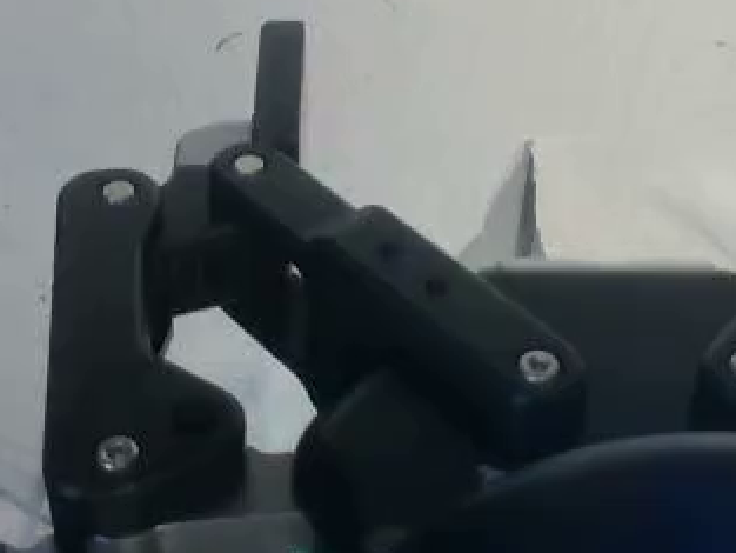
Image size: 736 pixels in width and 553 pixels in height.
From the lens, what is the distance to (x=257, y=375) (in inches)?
32.26

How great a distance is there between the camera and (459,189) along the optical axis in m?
0.714

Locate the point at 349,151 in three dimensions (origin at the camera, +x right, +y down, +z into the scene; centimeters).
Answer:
(-0.9, -6.1, 70.0)

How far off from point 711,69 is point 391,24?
148 mm

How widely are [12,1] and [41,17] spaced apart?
0.046 feet

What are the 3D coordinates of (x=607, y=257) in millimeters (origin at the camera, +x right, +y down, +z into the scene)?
(125, -10, 741)

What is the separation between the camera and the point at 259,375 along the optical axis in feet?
2.686

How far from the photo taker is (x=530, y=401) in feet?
0.459

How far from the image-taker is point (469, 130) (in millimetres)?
687

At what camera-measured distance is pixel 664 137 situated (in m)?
0.685

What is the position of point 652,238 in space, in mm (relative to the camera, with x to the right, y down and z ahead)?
(146, -19, 731)

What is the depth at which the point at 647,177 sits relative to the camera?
70.4 cm

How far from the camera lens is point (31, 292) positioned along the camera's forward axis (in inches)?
30.78

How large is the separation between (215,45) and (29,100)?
98 mm

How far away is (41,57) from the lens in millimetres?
664
